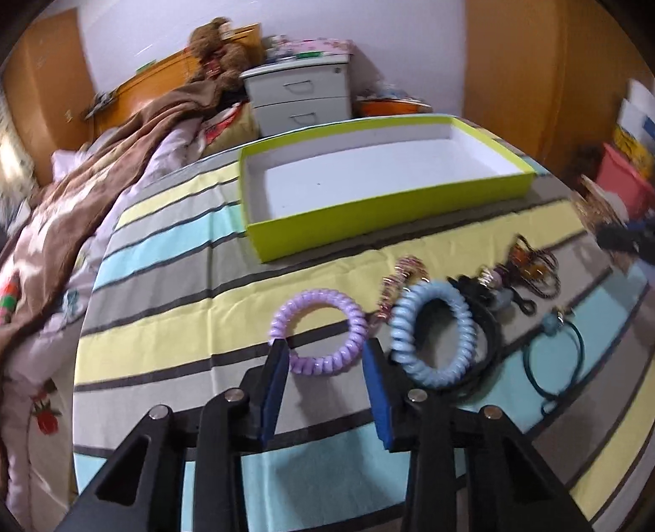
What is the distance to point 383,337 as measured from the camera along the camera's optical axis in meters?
0.136

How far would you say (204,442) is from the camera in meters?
0.047

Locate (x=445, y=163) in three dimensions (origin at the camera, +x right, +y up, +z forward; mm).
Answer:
(131, 115, 252)

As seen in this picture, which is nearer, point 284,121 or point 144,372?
point 144,372

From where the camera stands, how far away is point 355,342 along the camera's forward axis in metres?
0.132

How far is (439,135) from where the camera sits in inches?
11.66

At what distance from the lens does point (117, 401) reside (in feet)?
0.370

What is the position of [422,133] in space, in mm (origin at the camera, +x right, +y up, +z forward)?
(124, 175, 291)

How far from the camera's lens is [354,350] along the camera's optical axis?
0.129 metres

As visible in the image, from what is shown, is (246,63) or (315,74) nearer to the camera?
(315,74)

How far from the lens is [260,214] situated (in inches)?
8.26

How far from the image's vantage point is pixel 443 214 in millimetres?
196

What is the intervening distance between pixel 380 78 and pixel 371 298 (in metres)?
1.408

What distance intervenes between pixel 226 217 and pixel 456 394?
22.2 cm

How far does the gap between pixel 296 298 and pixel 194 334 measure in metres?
0.070

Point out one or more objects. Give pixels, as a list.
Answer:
- black band (493,339)
- blue coil tie (398,331)
- pink-gold chain bracelet (396,284)
- purple coil hair tie (320,295)
- teal hair tie (581,347)

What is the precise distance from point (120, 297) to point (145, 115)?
45.24 inches

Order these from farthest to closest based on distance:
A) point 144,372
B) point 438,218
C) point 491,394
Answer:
point 438,218 > point 144,372 > point 491,394
